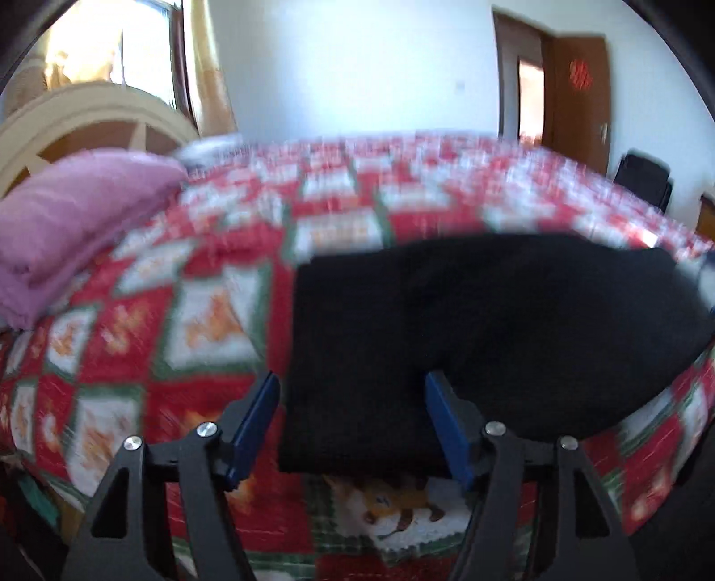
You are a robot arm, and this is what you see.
the point at (527,119) depth estimate (mm)	3017
distance the point at (527,119) to the point at (165,233) (mm)	5162
the point at (329,364) depth (mm)	118
nearest pick (the point at (337,168), the point at (544,128))	point at (337,168)
the point at (468,513) ↔ the point at (529,369) distance (mm)	73
the point at (337,168) / the point at (544,128) distance (mm)	3228
measured depth of the point at (468,513) (mm)	84
farther item, the point at (165,233) vs the point at (529,369)	point at (165,233)
